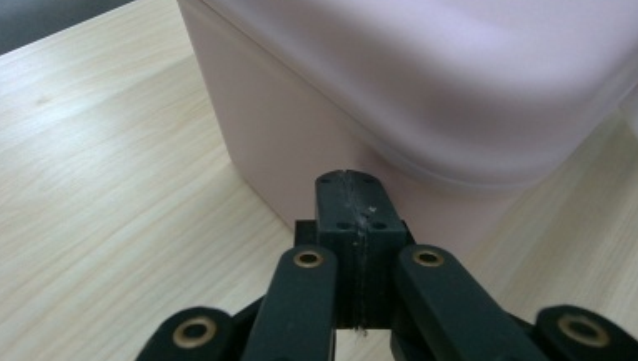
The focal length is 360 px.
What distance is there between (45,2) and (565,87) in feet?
6.856

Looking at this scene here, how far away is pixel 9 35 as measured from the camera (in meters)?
1.410

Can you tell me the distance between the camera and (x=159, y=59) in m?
0.304

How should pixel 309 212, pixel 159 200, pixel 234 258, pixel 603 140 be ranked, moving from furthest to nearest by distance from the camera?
pixel 603 140 > pixel 159 200 > pixel 234 258 > pixel 309 212

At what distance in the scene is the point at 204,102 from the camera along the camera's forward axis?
0.274 metres

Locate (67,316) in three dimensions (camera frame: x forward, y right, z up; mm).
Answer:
(183, -129, -70)

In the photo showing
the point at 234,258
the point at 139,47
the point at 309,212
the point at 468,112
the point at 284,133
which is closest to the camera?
the point at 468,112

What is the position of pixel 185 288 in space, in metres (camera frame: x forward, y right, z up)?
(0.193, -0.071, -0.058)

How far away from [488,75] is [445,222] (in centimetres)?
4.3

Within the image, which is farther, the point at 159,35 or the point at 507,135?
the point at 159,35

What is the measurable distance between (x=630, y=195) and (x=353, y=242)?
0.238 metres

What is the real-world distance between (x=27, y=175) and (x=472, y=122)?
0.907 ft

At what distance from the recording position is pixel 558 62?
6.9 cm

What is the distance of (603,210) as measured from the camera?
0.221m

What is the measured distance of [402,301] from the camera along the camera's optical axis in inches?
2.99

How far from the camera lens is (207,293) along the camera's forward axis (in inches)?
7.54

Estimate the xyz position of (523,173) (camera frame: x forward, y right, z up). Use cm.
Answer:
(7.8, 4.4, 0.1)

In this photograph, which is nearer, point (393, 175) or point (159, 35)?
point (393, 175)

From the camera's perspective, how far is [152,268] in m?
0.199

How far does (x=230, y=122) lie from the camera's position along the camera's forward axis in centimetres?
20.1

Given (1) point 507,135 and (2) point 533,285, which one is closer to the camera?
(1) point 507,135

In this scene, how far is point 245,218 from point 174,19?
23.3 centimetres

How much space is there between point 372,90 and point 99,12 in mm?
1834
